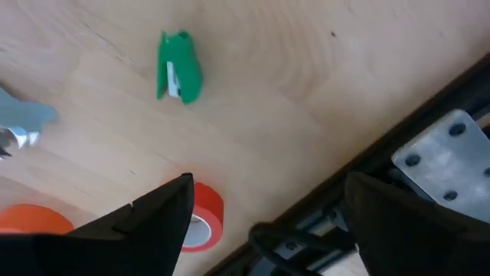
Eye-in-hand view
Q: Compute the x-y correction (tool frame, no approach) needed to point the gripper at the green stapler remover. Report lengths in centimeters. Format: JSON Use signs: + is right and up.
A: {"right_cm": -4.8, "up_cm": 4.4}
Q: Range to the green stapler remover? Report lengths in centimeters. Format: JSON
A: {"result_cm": 13.7}
